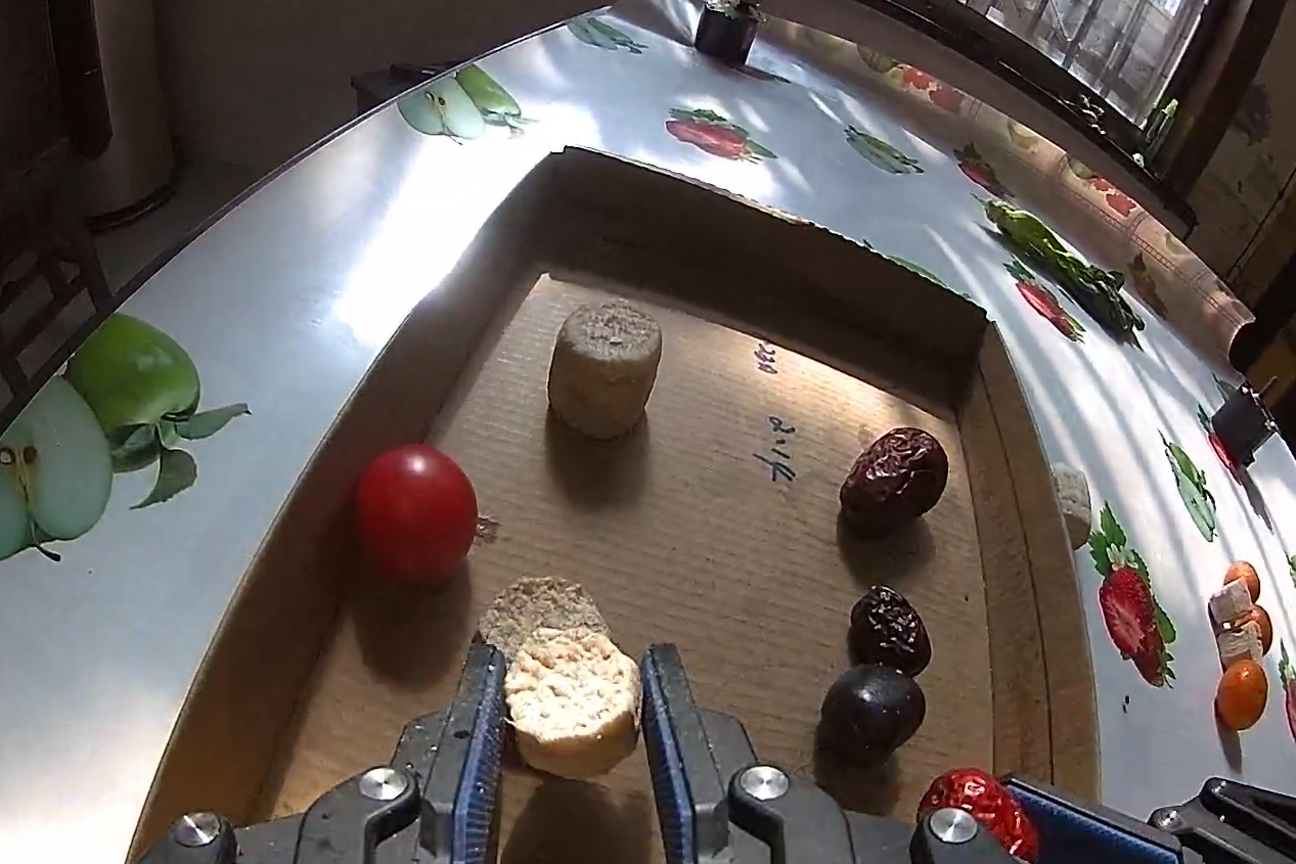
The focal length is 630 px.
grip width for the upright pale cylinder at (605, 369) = 2.9 cm
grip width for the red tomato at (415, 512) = 2.8 cm
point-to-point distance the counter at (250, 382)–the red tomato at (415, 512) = 8.8 cm
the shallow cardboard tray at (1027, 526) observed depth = 17.7 cm
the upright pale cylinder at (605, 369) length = 4.1 cm
